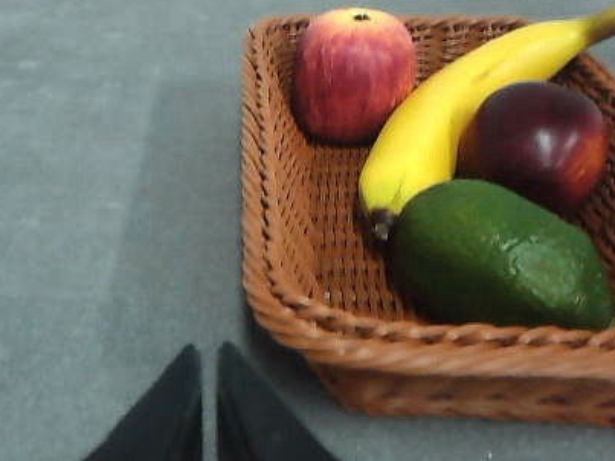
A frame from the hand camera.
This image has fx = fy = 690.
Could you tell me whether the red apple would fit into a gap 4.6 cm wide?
No
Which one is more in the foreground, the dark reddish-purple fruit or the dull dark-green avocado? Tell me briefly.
That would be the dull dark-green avocado.
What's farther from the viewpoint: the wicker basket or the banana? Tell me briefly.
The banana is farther.
